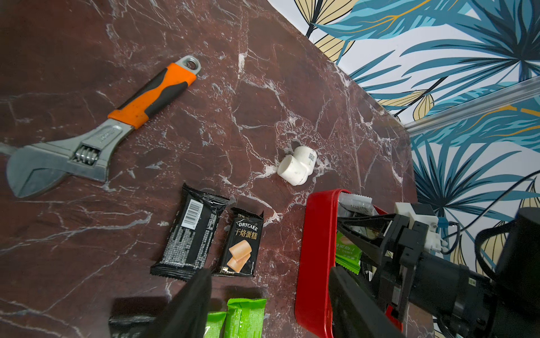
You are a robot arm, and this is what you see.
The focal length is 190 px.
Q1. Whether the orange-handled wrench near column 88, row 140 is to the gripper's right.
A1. No.

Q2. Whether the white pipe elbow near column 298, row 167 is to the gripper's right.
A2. Yes.

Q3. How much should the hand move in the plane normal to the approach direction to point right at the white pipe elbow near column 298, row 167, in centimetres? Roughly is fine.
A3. It's 4 centimetres right and 4 centimetres down in the gripper's frame.

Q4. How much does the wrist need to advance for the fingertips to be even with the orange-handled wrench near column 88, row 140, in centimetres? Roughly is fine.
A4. Around 10 centimetres forward.

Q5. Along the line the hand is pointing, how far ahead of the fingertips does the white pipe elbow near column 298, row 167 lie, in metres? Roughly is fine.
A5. It's 0.18 metres.

